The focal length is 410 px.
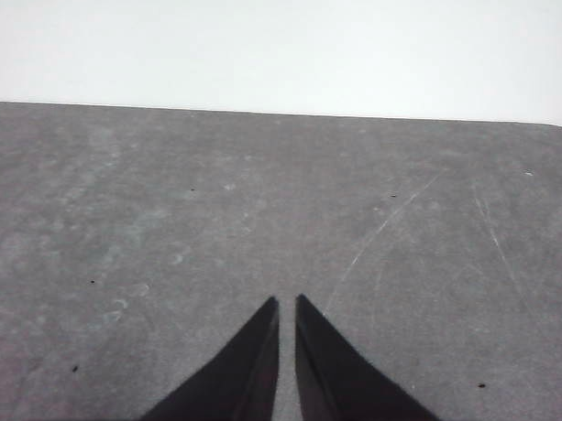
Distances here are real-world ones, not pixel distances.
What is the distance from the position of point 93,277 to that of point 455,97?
1.974 ft

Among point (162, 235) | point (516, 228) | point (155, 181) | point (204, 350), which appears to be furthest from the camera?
point (155, 181)

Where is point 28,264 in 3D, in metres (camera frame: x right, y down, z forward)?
(-0.201, 0.044, 0.333)

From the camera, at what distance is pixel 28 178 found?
46.2 centimetres

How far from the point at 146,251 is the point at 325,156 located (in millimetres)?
283

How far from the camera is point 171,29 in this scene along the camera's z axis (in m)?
0.619

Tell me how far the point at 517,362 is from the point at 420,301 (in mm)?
73

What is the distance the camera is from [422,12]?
60.6 cm

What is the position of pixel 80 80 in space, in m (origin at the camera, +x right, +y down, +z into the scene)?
(-0.316, -0.206, 0.659)

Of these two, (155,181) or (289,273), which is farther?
(155,181)

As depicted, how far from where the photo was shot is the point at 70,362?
256 millimetres

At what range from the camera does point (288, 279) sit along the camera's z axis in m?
0.332

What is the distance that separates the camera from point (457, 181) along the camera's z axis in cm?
50.3

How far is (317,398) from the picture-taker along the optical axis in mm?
85

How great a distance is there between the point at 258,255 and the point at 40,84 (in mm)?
530

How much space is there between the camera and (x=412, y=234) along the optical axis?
1.307 feet

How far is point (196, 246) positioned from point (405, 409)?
0.312 m

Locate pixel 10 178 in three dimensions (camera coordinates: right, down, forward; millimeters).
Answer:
(-296, -35, 458)

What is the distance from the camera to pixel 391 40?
0.627m

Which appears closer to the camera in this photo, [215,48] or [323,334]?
[323,334]

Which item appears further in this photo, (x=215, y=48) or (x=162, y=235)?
(x=215, y=48)

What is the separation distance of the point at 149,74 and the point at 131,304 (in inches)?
18.18

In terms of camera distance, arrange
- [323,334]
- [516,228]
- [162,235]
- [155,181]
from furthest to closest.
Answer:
[155,181]
[516,228]
[162,235]
[323,334]
